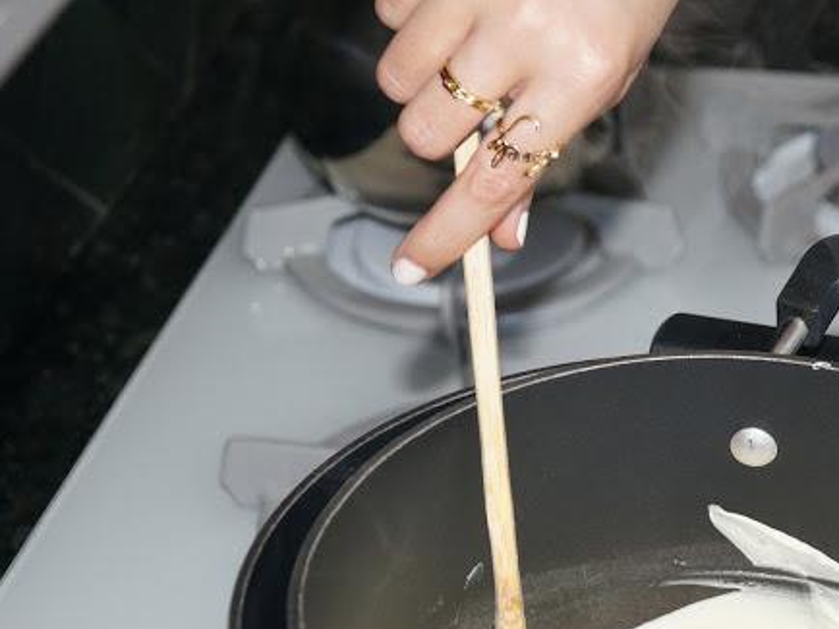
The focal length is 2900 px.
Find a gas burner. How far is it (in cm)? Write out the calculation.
Location: (522, 281)
Edges: (252, 262), (681, 250)
Apparent size = sqrt((681 - 252)^2 + (262 - 250)^2) = 429 px
Real size: about 17.8 cm
Depth = focal length * real size / apparent size = 2900 * 17.8 / 429 = 120.3 cm
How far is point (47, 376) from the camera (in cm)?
119.0
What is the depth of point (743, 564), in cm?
91.1
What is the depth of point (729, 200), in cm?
124.6
